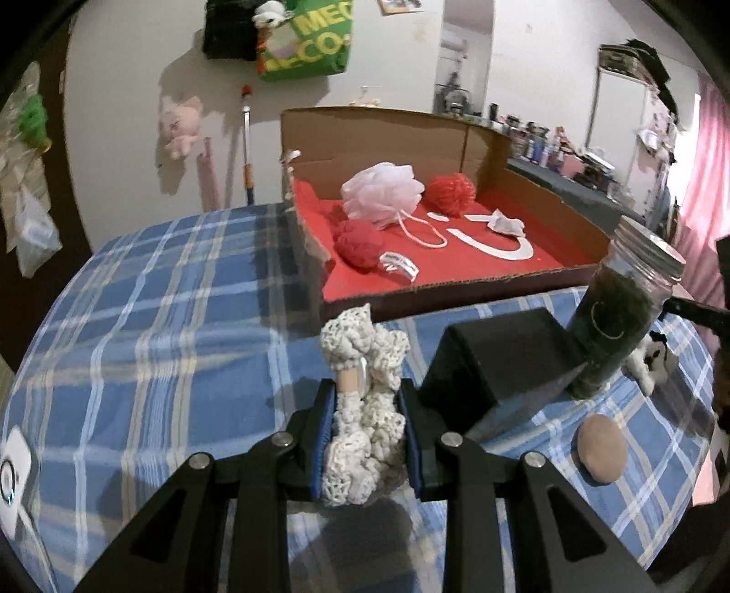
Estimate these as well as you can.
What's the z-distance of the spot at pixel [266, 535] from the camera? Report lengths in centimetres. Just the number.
4.2
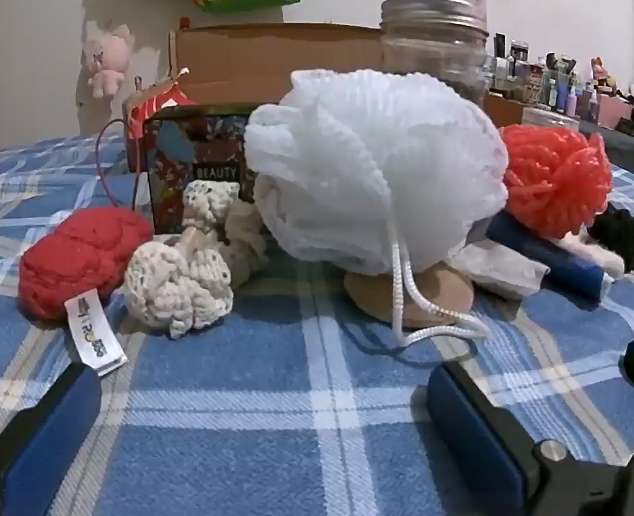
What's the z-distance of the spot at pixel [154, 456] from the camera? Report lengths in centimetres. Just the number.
8.5
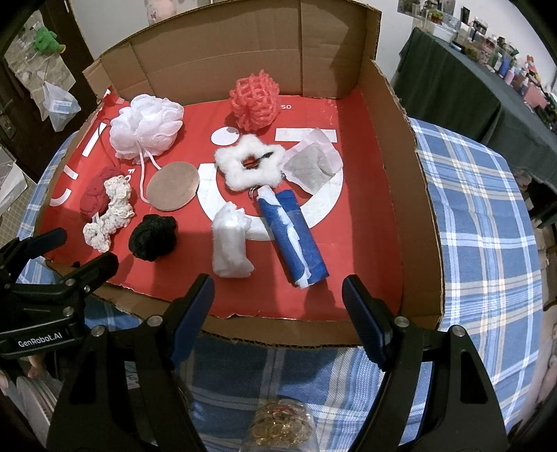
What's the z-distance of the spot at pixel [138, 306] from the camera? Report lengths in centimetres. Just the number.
11.7
